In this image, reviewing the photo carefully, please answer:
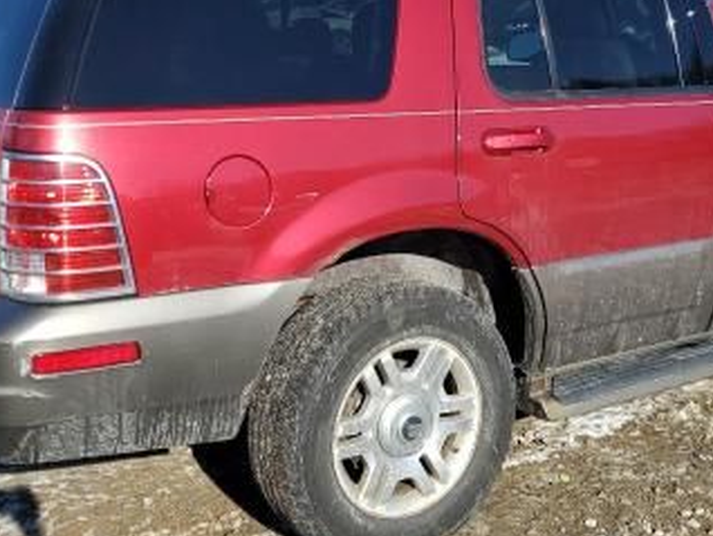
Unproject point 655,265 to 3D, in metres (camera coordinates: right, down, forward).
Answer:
(1.01, -0.01, 3.76)

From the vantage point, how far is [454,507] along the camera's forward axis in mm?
3424

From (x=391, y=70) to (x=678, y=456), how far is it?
1.78m

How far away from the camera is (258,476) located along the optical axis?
3.22 meters

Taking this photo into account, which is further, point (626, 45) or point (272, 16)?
point (626, 45)

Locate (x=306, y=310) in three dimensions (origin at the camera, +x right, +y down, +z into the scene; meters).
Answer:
(-0.14, 0.12, 3.17)

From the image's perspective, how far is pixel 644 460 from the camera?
12.9 ft

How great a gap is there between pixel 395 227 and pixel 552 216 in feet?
1.90

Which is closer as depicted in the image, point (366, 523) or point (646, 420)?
point (366, 523)

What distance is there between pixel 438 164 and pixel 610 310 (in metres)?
0.88

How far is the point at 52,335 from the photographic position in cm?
282

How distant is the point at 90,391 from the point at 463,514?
121cm

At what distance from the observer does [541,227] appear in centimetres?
348

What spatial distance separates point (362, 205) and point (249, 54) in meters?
0.51

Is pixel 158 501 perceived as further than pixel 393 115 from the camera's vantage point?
Yes

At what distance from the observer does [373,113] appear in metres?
3.14

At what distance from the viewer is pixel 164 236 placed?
113 inches

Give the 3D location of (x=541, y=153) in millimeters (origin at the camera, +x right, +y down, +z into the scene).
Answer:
(570, -352, 3425)

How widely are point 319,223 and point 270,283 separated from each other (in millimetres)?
210

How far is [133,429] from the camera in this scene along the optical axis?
9.82 ft

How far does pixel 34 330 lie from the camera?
111 inches
